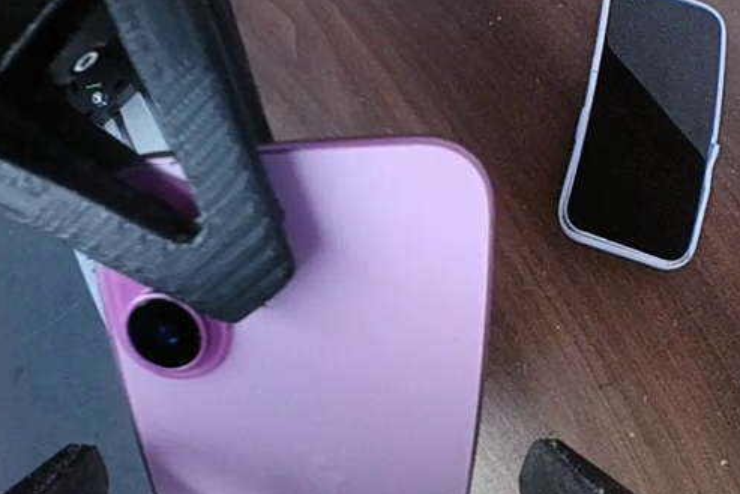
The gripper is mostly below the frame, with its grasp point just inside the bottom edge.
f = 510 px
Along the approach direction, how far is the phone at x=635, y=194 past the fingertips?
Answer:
That'd be 137 millimetres.
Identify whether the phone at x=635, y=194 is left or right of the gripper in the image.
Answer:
Right for the phone at x=635, y=194.
